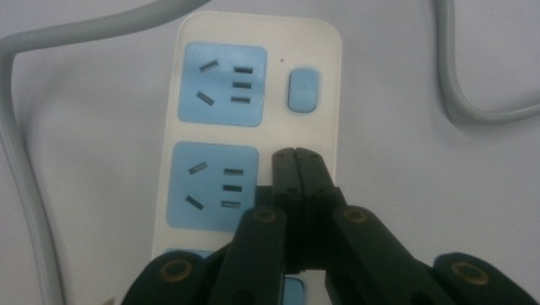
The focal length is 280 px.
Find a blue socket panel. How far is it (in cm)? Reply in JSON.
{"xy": [212, 187], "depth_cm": 10.9}
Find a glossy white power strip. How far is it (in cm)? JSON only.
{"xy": [255, 38], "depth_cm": 11.5}
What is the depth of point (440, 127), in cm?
14.2
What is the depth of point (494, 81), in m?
0.144
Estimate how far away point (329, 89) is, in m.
0.114
